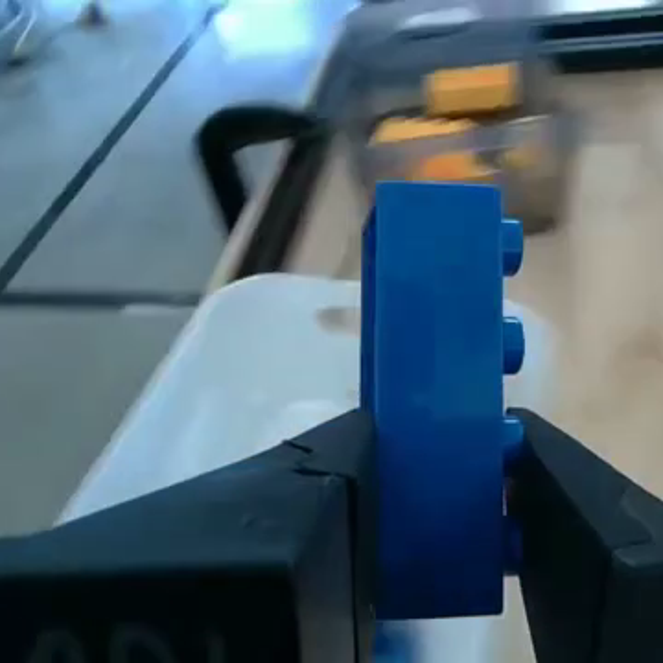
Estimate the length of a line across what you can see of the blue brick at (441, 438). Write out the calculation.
Actual span ≈ 6.6 cm
Endpoints: (441, 183), (441, 617)
Span in the image = 617 - 183 = 434 px
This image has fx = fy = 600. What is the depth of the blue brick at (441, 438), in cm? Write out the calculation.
Distance from the camera = focal length * actual span / span in the image = 600 * 6.6 / 434 = 9.1 cm
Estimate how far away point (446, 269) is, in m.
0.093
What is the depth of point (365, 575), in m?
0.081
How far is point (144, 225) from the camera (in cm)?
196.1
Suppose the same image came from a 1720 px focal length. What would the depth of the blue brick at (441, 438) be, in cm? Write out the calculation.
Distance from the camera = focal length * actual span / span in the image = 1720 * 6.6 / 434 = 26.2 cm
